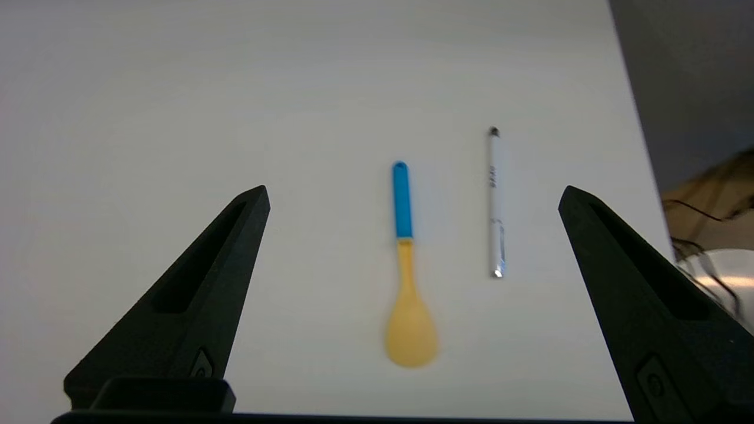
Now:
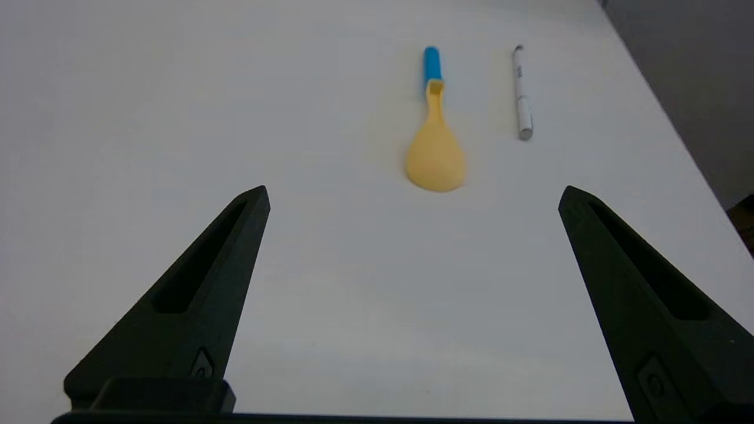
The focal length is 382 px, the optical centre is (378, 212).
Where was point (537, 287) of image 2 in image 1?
out of view
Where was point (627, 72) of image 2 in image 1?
[611, 137]
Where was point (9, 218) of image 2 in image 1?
out of view
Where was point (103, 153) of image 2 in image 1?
hidden
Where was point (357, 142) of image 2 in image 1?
[349, 319]
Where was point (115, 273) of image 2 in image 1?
out of view
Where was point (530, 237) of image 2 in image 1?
[501, 397]
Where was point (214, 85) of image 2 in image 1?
hidden
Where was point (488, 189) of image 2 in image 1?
[464, 349]
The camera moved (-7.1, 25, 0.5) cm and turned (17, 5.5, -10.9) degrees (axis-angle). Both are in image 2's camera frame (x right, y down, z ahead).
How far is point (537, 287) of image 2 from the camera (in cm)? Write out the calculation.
Same point in image 1: out of view, so can't triangulate
Estimated depth ≈ 24.7 cm
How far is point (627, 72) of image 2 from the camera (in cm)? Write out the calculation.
Same point in image 1: (611, 137)
Lens distortion: small
With the camera's turn undone = (611, 137) rotated by (-17, -5.5, 10.9) degrees = (563, 292)
Disparity in y = 292 − 72 = 220 px
Pixels from centre = 292 − 212 = 80 px
Depth = (focal length × move down − pixels from centre × move ahead) / disparity = (382 × 25 − 80 × 0.5) / 220 = (9550 − 40) / 220 = 9510 / 220 = 43.2 cm
